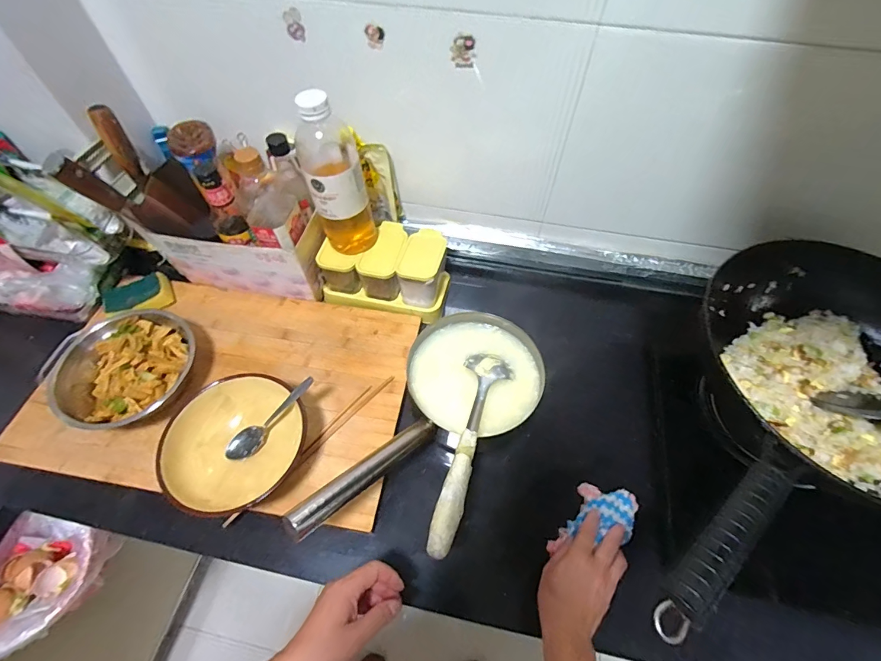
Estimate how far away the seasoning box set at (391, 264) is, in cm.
70.1
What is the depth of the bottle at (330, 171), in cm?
59.2
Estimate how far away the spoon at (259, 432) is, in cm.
54.9
